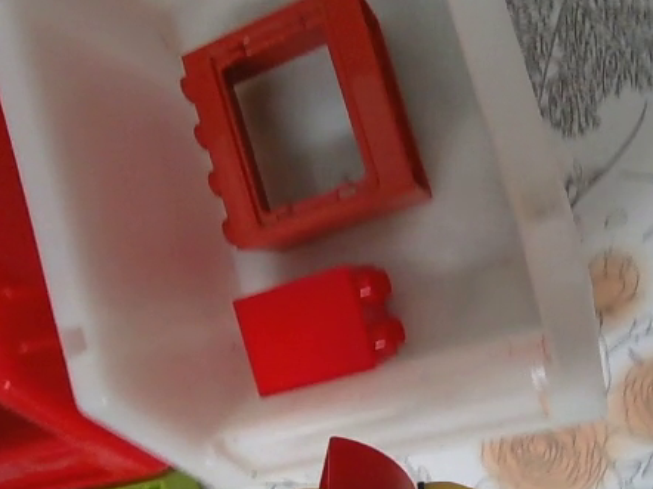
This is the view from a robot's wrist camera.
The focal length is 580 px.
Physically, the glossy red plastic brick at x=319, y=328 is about 4.4 centimetres in length.
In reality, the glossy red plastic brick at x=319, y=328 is 3.0 centimetres wide.
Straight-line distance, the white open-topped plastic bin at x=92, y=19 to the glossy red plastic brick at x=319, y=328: 11.1 centimetres.
